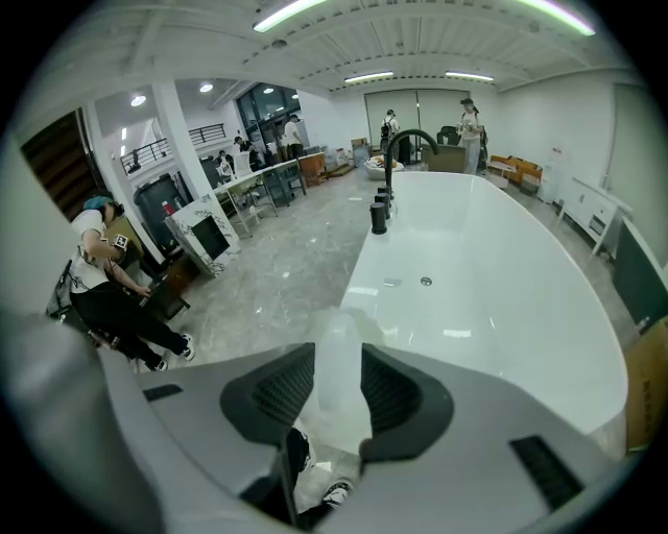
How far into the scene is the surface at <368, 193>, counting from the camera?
approximately 2.50 m
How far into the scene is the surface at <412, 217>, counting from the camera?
approximately 1.18 m
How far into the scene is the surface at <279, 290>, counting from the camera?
approximately 1.18 m
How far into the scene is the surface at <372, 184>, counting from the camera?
approximately 2.96 m
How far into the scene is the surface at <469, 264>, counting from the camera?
approximately 0.83 m
